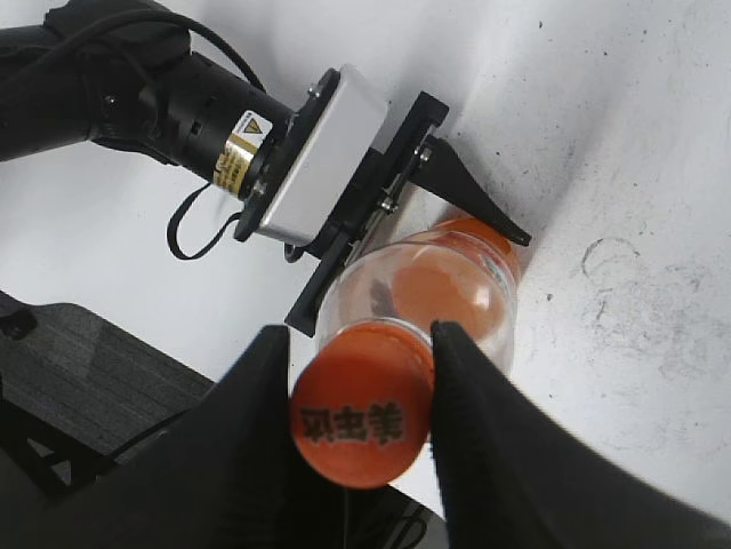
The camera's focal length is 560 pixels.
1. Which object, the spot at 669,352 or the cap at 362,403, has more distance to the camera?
spot at 669,352
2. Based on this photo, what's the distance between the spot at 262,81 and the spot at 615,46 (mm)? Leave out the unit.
207
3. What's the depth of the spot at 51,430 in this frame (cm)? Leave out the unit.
53.1
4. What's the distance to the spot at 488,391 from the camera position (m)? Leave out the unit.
0.089
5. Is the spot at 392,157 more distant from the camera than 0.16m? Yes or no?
yes
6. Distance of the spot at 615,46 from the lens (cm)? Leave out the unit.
29.6
